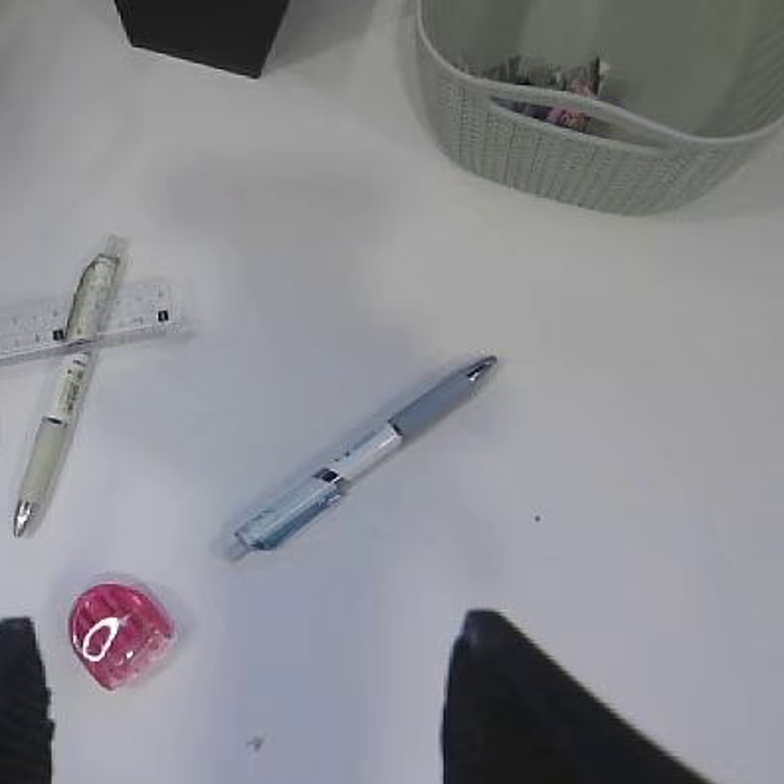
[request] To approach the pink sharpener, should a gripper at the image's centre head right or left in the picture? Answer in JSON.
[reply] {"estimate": "left"}
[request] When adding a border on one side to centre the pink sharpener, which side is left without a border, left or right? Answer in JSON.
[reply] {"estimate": "right"}
